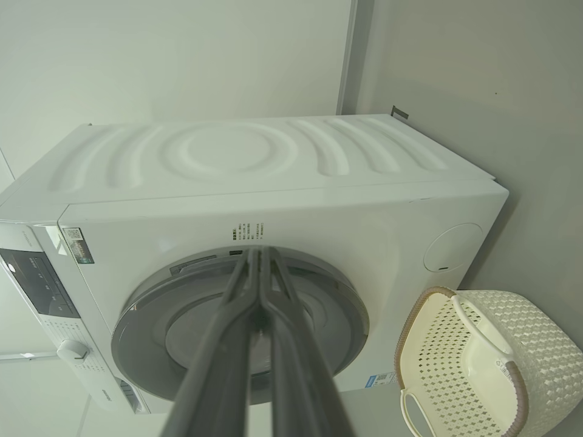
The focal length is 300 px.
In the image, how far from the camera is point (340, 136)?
1.881 feet

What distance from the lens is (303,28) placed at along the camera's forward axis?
86.5cm

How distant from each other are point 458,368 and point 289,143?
0.570m

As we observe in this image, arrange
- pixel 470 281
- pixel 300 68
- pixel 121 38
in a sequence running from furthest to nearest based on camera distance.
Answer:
pixel 300 68 > pixel 121 38 > pixel 470 281

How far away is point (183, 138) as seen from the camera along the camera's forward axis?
20.65 inches

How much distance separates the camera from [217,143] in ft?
1.702

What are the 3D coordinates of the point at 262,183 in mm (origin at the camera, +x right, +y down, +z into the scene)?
(-42, -49, 423)

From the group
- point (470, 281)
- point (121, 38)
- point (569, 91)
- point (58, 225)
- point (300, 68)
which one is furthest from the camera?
point (300, 68)

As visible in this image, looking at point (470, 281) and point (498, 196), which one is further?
point (470, 281)

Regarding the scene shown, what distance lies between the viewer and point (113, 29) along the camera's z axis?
699 mm

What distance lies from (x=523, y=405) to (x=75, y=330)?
0.611 m

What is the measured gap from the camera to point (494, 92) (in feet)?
1.777

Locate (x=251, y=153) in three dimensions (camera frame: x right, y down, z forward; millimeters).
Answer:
(-67, -107, 494)

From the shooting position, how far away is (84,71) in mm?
728

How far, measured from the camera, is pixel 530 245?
515 millimetres

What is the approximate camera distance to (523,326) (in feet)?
1.396

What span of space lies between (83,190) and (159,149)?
0.473 ft

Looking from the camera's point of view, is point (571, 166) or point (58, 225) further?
point (571, 166)

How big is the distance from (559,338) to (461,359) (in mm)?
263

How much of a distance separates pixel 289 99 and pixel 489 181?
24.89 inches

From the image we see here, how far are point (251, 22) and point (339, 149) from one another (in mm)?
559

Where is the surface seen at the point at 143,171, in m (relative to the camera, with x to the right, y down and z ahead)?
(-0.226, -0.072, 0.438)

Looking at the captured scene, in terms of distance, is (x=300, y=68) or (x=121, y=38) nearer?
(x=121, y=38)
